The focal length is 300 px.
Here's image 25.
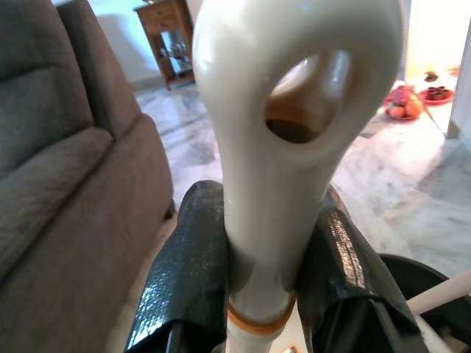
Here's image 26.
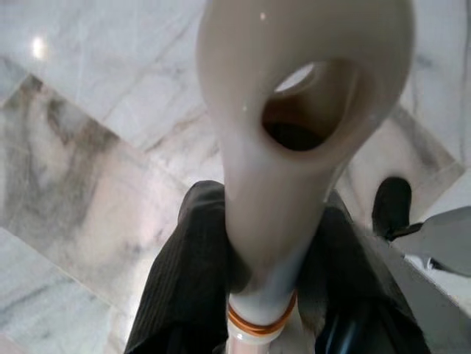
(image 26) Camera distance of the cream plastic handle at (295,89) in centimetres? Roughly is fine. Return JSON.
{"answer_cm": 6}
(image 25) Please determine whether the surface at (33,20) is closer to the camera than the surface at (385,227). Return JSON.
{"answer": true}
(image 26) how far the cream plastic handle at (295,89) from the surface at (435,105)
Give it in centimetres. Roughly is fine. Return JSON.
{"answer_cm": 66}
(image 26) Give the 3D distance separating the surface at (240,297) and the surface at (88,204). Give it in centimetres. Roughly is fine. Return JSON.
{"answer_cm": 65}
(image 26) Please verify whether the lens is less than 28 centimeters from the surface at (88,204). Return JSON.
{"answer": false}
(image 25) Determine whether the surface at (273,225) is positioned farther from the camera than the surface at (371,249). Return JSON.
{"answer": false}
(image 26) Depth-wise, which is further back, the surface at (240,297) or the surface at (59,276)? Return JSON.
{"answer": "surface at (59,276)"}
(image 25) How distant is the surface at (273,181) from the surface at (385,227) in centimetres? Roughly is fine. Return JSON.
{"answer_cm": 101}
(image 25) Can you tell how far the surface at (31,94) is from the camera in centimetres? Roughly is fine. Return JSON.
{"answer_cm": 79}
